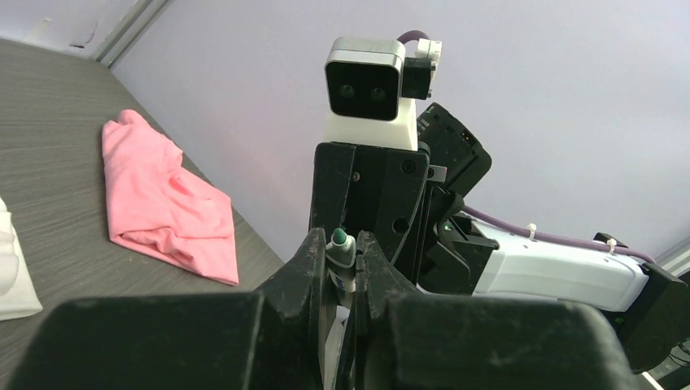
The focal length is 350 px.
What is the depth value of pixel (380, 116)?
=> 20.7 centimeters.
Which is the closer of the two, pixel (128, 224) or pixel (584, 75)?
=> Pixel (128, 224).
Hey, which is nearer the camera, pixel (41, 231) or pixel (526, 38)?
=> Pixel (41, 231).
